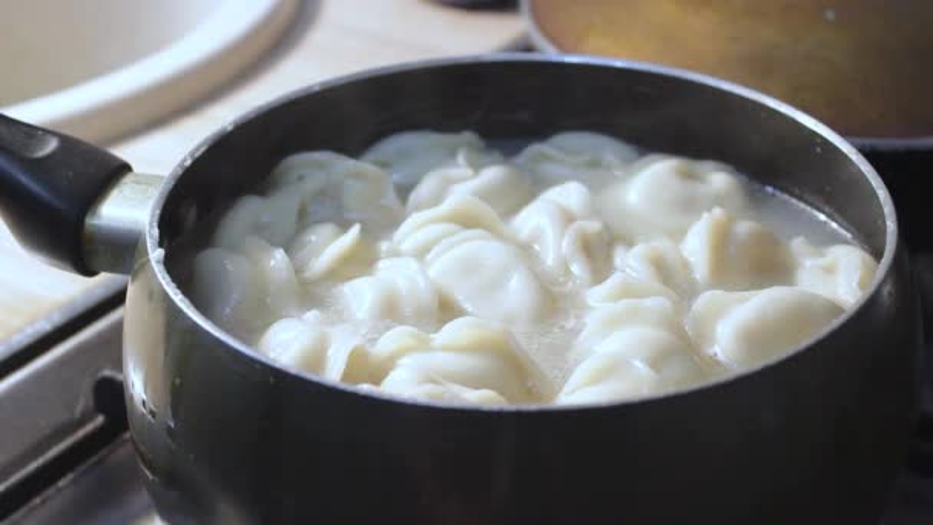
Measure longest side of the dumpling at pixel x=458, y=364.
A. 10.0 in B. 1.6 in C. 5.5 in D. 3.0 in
B.

